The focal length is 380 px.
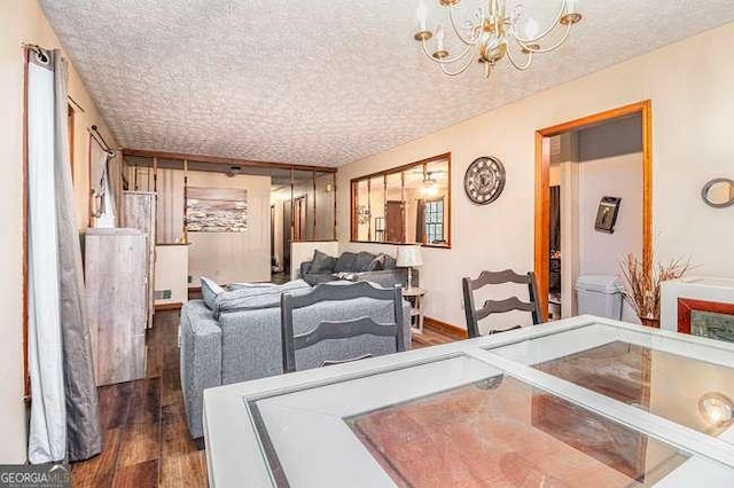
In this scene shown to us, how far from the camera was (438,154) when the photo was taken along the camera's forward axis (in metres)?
4.73

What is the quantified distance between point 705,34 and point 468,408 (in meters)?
2.92

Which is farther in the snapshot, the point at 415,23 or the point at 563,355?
the point at 415,23

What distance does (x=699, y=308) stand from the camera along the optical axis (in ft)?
6.95

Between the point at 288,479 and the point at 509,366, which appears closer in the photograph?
the point at 288,479

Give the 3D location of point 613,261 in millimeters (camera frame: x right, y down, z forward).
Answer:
(2660, 192, 4094)

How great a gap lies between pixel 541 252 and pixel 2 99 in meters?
3.73

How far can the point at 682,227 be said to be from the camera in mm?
2555

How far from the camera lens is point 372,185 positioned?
6391 mm

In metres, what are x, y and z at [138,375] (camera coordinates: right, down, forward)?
(-1.86, 1.07, 3.08)

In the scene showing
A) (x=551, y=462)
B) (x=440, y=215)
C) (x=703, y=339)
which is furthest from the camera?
(x=440, y=215)

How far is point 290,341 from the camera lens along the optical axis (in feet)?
4.57

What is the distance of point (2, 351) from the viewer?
1.60 m

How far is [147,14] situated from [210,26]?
1.10 ft

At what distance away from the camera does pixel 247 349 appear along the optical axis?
7.38ft

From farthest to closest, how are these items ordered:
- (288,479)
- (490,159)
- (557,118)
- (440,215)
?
(440,215), (490,159), (557,118), (288,479)

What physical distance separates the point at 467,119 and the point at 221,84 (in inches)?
101

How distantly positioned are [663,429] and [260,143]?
532 centimetres

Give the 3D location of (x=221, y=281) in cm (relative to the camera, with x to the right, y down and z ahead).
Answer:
(-303, 78, 792)

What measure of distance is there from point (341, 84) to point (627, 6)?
1.99 m

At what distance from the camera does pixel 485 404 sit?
1.10 metres

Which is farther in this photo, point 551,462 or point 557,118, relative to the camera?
point 557,118

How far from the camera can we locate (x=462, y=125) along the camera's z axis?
4312 millimetres
